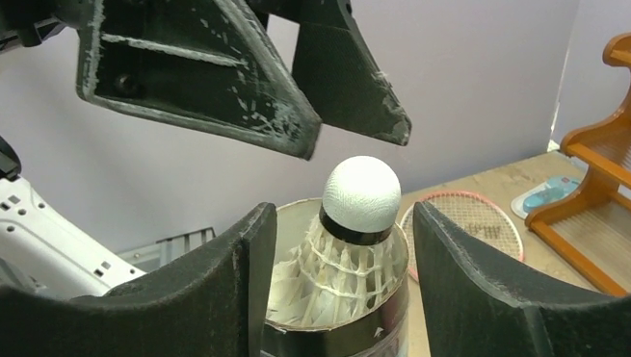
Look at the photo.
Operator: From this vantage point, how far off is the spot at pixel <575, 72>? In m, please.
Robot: The depth is 0.770 m.
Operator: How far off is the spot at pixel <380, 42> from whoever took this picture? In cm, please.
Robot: About 67.4 cm from the camera.
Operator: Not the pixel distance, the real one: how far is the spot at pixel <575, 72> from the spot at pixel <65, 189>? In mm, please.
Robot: The distance is about 925 mm.
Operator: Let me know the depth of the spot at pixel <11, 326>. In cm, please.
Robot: Estimated at 3.9 cm.
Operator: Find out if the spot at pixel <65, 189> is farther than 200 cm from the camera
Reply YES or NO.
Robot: NO
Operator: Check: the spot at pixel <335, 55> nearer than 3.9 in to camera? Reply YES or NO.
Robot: NO
